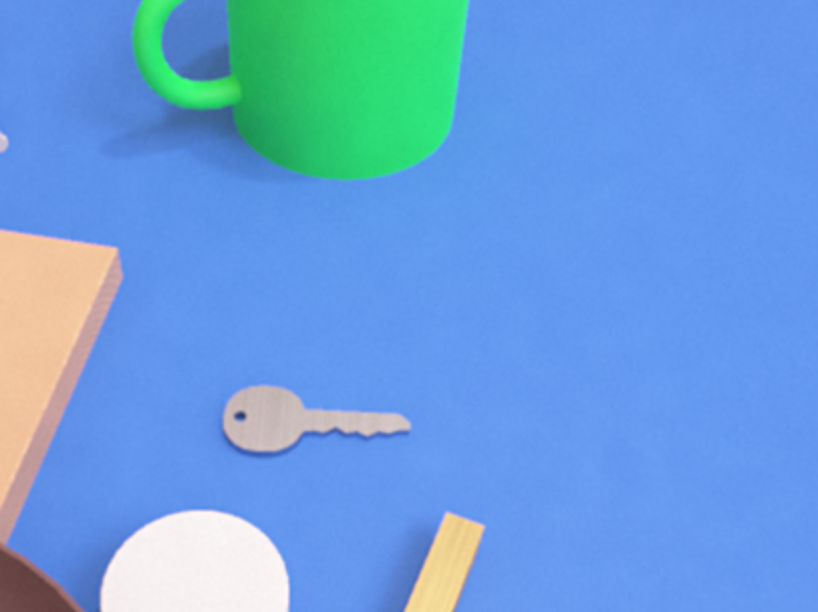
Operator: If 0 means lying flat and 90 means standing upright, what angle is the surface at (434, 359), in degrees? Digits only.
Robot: 0
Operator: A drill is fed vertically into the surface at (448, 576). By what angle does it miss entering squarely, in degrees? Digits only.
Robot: 0
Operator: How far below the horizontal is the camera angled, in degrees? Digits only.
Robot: 47
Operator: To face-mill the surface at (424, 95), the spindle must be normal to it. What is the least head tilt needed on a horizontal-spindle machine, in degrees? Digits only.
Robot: 0
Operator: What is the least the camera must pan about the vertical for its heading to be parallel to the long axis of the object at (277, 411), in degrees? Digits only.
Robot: 86
